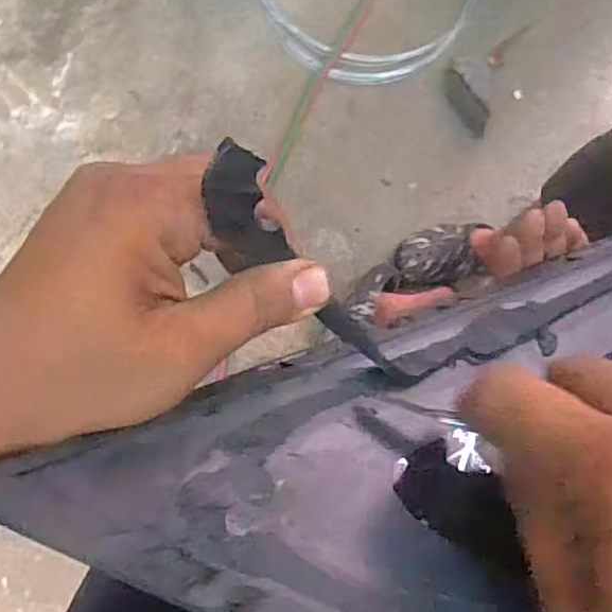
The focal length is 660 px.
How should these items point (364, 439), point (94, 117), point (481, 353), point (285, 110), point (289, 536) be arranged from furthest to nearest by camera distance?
1. point (285, 110)
2. point (94, 117)
3. point (481, 353)
4. point (364, 439)
5. point (289, 536)

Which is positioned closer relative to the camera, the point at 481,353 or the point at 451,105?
the point at 481,353

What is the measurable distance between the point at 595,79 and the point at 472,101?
10.24 inches

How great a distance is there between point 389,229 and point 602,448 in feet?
3.96

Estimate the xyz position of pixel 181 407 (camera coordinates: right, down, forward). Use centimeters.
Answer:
(-4.6, 3.8, 24.4)

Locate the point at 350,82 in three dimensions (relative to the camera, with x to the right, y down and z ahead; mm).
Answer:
(92, -462, 1375)

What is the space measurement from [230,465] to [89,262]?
0.284ft

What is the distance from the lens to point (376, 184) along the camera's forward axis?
1392 mm

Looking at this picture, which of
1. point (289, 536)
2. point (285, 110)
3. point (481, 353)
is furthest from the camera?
point (285, 110)

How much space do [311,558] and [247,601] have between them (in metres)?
0.03

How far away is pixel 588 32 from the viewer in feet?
4.46

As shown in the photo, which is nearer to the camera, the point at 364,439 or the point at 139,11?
the point at 364,439

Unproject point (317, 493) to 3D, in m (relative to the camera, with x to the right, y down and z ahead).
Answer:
(0.004, 0.069, 0.239)

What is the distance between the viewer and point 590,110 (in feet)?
4.49

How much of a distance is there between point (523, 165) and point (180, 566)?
1.32 metres

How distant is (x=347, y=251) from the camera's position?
4.570 ft

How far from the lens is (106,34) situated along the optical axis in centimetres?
139.0

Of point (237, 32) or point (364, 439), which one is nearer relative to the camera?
point (364, 439)

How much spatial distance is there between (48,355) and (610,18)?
4.824ft

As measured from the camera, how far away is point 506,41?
1.38 metres

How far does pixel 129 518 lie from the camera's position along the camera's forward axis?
21.0cm

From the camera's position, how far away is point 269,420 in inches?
9.95

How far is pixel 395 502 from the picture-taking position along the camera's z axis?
246 millimetres
